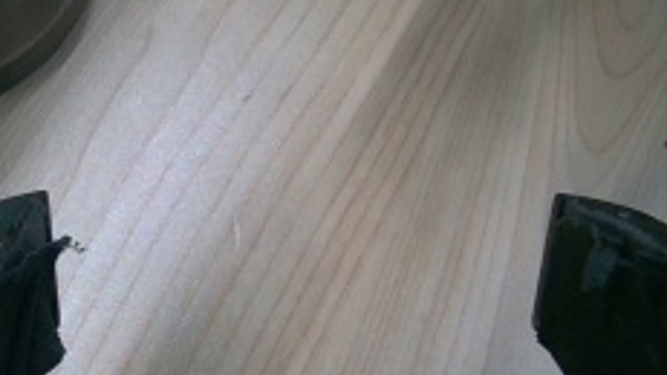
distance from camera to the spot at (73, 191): 15.1 cm
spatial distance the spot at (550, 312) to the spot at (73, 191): 11.2 cm
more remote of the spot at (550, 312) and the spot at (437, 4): the spot at (437, 4)
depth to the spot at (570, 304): 9.6 cm
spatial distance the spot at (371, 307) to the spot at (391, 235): 2.1 cm
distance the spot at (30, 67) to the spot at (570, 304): 13.9 cm
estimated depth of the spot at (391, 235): 16.8 cm
